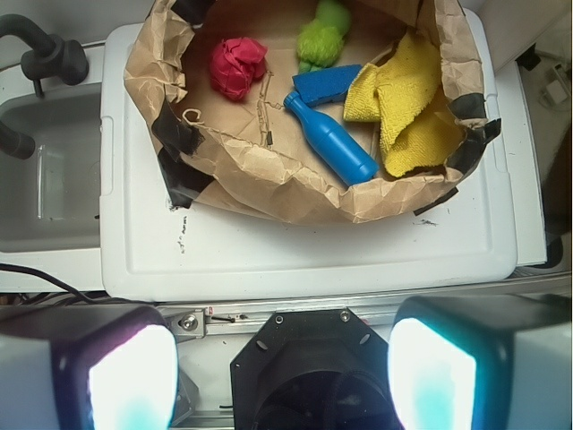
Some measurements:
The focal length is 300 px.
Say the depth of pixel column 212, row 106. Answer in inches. 12.8 in
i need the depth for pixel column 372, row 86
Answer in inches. 11.3 in
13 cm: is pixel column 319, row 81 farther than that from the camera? Yes
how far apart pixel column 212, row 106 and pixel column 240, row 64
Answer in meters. 0.055 m
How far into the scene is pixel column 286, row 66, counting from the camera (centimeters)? 32.8 cm
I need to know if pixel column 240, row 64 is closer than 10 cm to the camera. No
